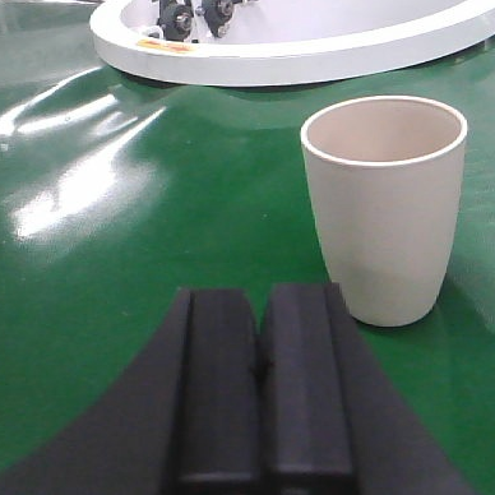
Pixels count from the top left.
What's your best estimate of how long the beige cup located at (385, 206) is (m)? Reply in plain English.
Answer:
Tip to tip, the beige cup located at (385, 206) measures about 0.118 meters.
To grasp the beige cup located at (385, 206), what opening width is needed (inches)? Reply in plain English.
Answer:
The beige cup located at (385, 206) is roughly 2.7 inches across.
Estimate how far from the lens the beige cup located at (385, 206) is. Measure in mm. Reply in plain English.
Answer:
Seen from the camera, the beige cup located at (385, 206) lies at a depth of 280 millimeters.
